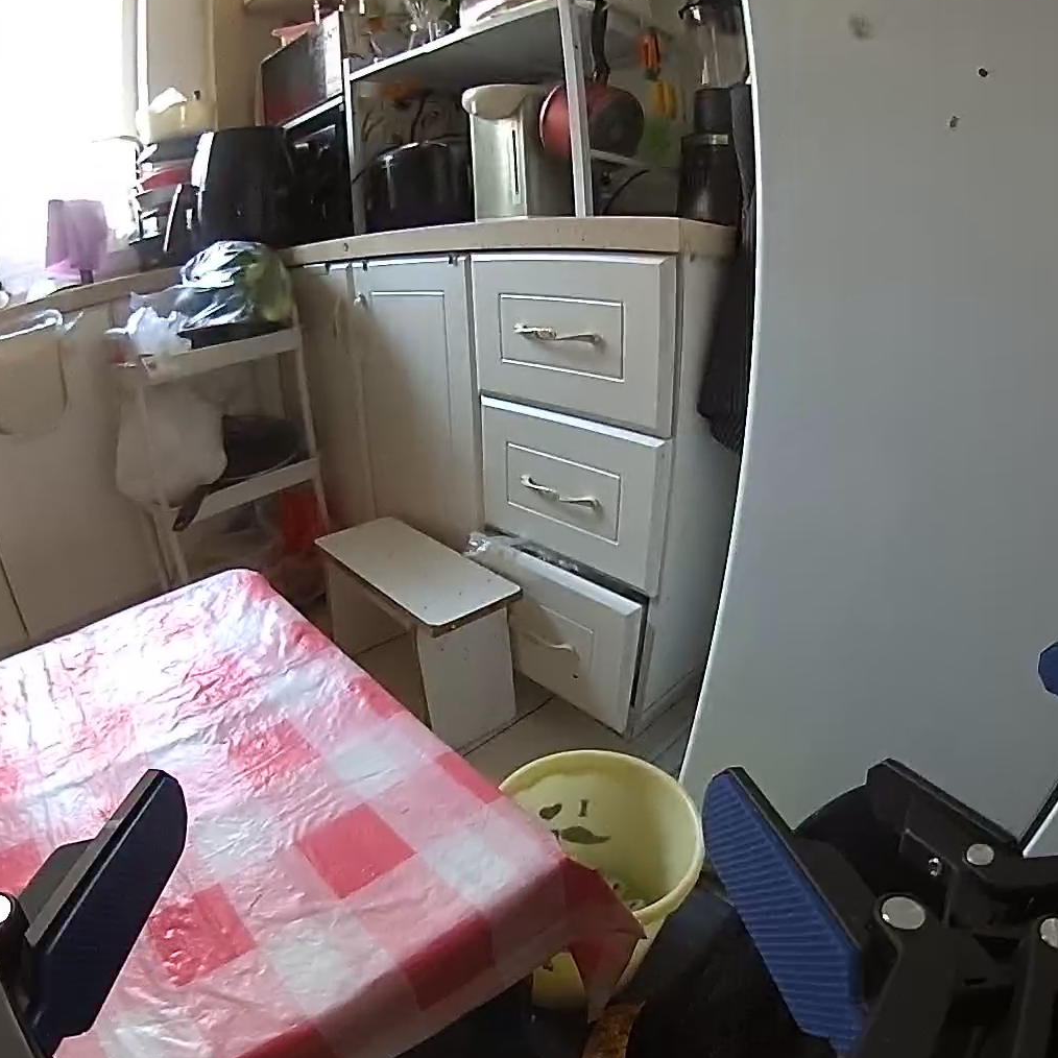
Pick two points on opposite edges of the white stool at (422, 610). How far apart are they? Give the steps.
Real span ≈ 42.1 cm
Opposite edges: (337, 533), (514, 693)
Apparent span = √((514 − 337)² + (693 − 533)²) = 239 px
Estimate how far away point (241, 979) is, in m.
0.29
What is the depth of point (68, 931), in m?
0.07
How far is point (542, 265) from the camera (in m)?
0.75
